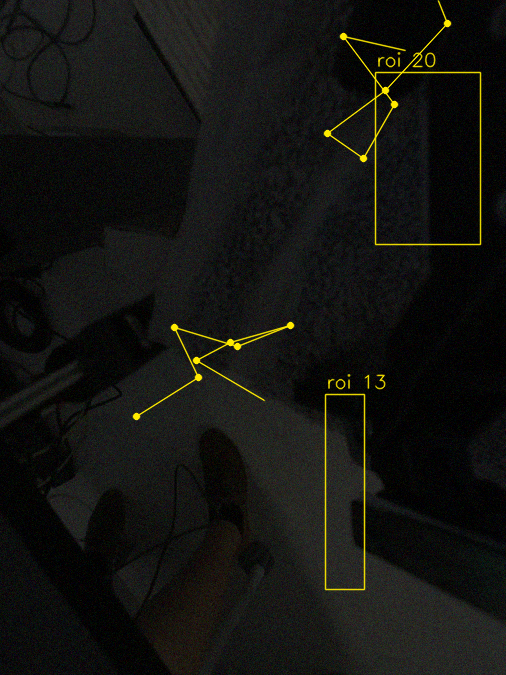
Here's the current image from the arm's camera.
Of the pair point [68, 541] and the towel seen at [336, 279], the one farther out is point [68, 541].
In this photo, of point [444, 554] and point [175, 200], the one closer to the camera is point [444, 554].
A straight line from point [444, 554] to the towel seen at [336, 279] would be three inches long.
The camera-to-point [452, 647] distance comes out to forty-three inches.
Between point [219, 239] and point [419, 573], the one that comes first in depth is point [419, 573].
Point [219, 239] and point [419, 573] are four inches apart.
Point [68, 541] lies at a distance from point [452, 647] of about forty-seven inches.
